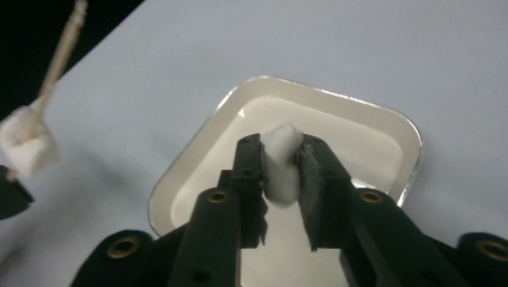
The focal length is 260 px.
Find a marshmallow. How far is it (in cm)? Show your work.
Pixel: (283, 140)
Endpoints: (282, 124), (282, 205)
Size in the image = 205 − 124 = 81 px
True size ≈ 3.2 cm
Depth = focal length × true size ÷ size in the image = 260 × 3.2 ÷ 81 = 10.3 cm
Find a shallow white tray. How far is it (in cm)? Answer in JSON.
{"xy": [370, 135], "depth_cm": 18.1}
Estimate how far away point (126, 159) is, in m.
0.250
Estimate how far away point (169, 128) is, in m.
0.254
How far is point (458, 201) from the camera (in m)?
0.146
